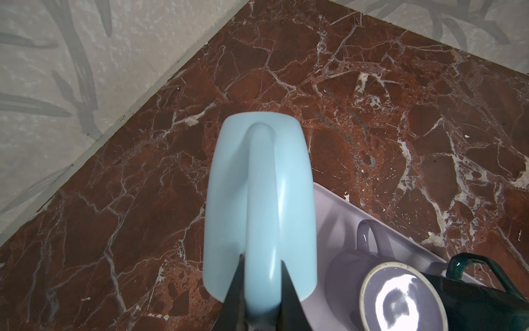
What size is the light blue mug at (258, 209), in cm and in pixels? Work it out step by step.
Real size ≈ 9.3 cm
Opposite edges: (257, 112), (260, 316)
Apparent size = √((260 − 257)² + (316 − 112)²) = 204 px
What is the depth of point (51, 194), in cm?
30.7
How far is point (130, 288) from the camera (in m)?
0.249
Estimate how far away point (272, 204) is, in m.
0.075
